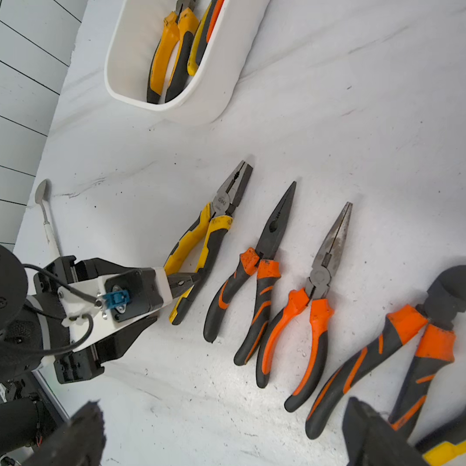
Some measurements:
> Give the up/down error between the gripper's forward axis and the white storage box located at (131, 50), measured in the wrist camera view.
[A] down 0.135 meters
[B] up 0.135 meters
B
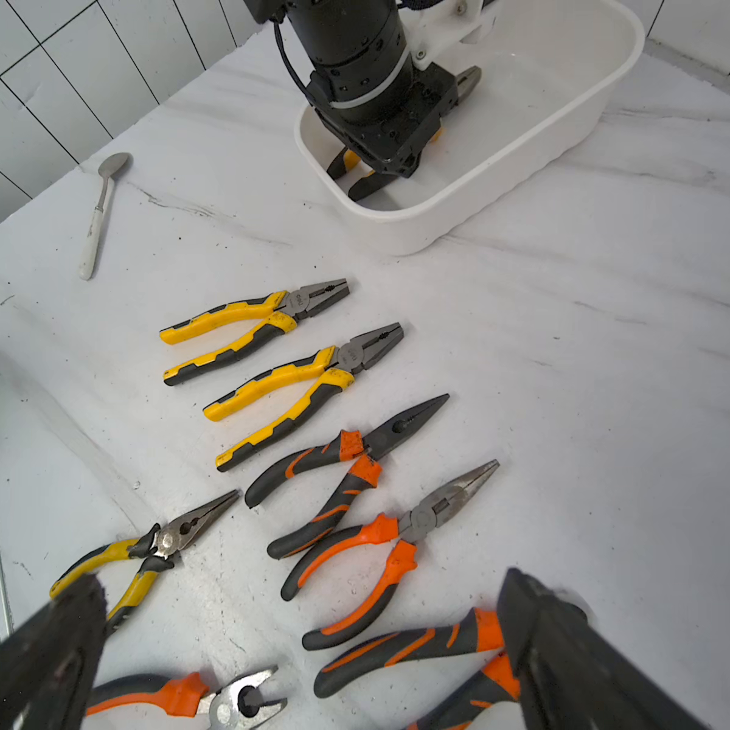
> Give the up/down error between the gripper's forward axis and the box located at (559, 128), measured in the wrist camera view.
[A] down 0.100 meters
[B] up 0.100 meters
B
